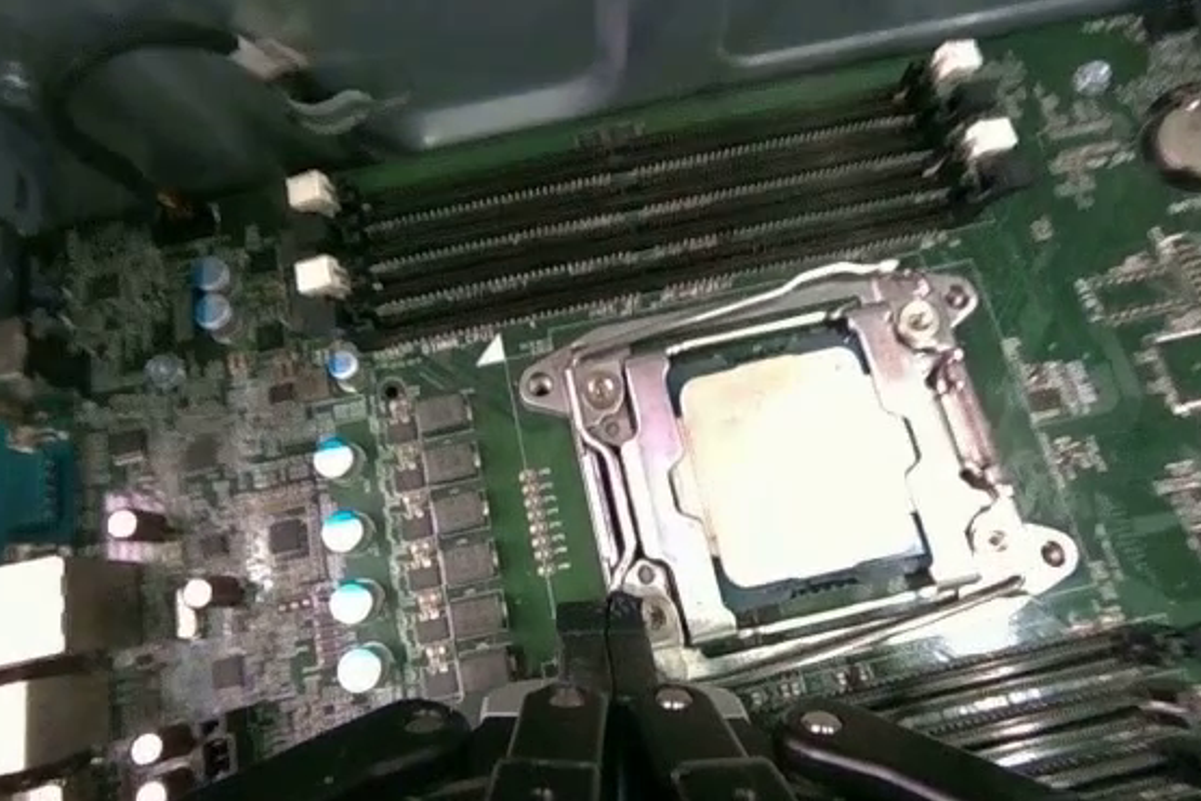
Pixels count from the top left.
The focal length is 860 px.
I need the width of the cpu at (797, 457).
Roughly 4.8 cm

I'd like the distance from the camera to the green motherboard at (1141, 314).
Roughly 18.7 cm

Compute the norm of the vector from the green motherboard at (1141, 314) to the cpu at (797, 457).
Roughly 8.7 cm

